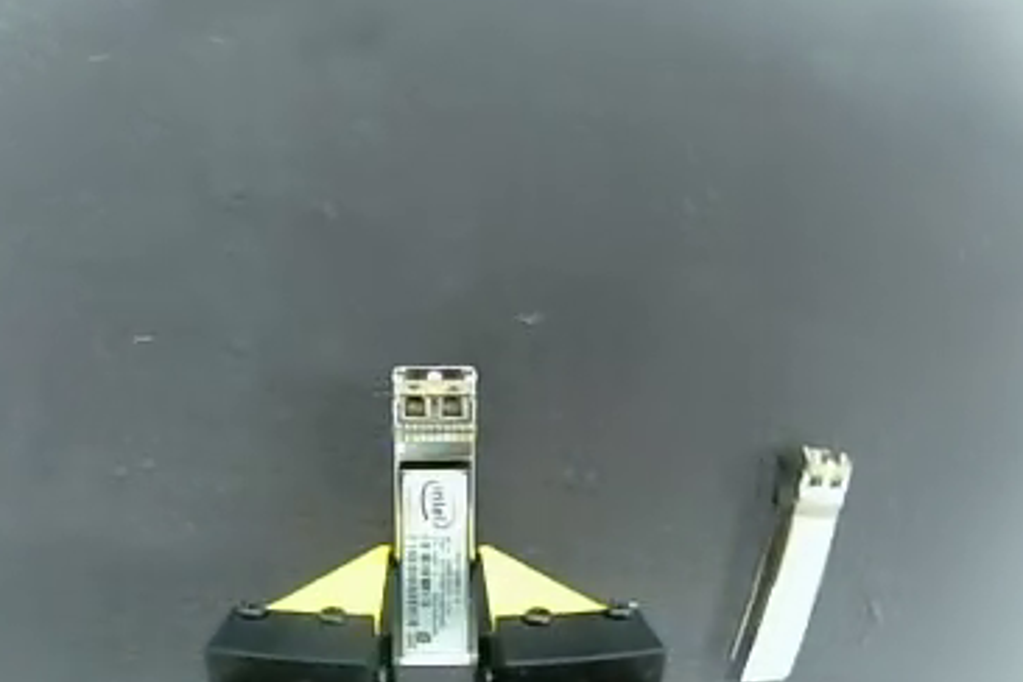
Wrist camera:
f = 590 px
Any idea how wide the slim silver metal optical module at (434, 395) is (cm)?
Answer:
1.4 cm.
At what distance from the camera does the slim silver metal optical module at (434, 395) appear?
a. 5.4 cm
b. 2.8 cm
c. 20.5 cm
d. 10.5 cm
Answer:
d
